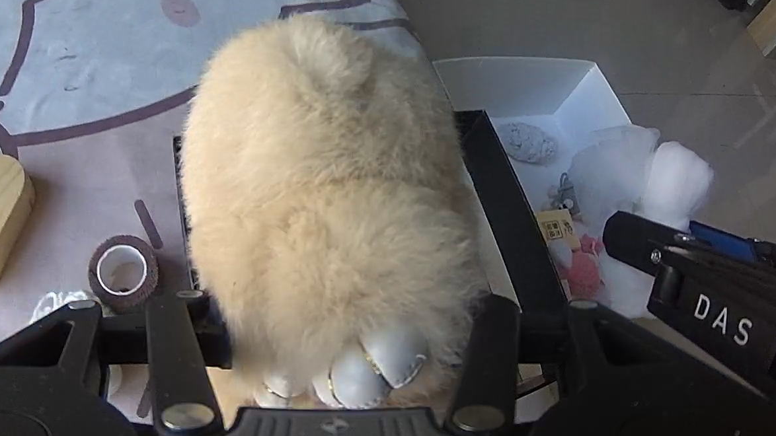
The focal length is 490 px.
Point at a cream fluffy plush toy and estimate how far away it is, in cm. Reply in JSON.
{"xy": [328, 202], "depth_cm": 10.1}
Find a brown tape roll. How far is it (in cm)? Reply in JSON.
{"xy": [123, 265], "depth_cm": 26.0}
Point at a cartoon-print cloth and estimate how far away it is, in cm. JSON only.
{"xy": [57, 44], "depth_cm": 35.3}
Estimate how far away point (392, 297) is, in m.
0.09
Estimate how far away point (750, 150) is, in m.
0.81
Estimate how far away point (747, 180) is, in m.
0.75
